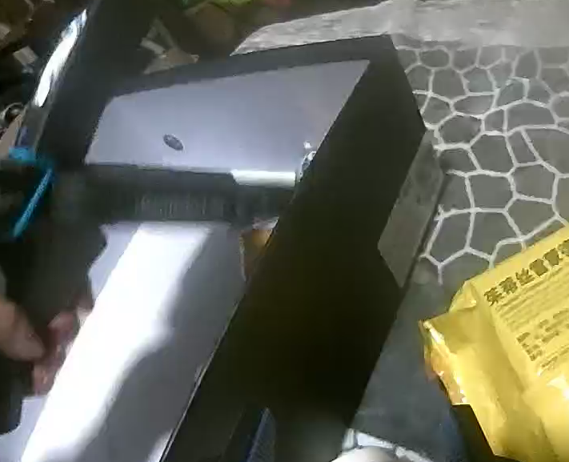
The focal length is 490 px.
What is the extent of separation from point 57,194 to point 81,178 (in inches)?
0.47

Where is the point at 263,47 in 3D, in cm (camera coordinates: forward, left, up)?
(56.2, 3.0, 21.9)

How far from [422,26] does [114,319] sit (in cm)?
38.8

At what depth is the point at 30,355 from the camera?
8.18 inches

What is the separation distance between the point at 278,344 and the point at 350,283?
5.6 centimetres

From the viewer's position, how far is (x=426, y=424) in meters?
0.229

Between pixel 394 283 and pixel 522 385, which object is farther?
pixel 394 283

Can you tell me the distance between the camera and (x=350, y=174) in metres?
0.216

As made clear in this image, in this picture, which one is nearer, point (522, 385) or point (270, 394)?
point (522, 385)

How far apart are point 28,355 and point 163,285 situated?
186mm

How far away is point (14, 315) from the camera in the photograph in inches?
7.87

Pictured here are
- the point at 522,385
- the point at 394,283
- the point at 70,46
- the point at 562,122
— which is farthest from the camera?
the point at 562,122

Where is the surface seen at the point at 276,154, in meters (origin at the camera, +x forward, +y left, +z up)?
(0.377, 0.007, 0.059)

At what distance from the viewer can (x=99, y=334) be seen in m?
0.400

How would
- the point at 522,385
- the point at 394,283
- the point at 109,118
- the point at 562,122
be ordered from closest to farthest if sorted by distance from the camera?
the point at 522,385, the point at 394,283, the point at 562,122, the point at 109,118

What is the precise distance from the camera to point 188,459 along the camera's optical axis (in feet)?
0.505

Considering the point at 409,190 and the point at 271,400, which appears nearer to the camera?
the point at 271,400

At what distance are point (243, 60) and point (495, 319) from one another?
0.745ft

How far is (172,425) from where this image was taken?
30.5 centimetres

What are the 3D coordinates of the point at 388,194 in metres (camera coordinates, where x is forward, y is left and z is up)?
(0.248, -0.053, 0.019)

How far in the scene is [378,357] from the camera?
0.263 metres

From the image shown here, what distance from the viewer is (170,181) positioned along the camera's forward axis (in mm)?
195

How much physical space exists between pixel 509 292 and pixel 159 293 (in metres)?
0.284
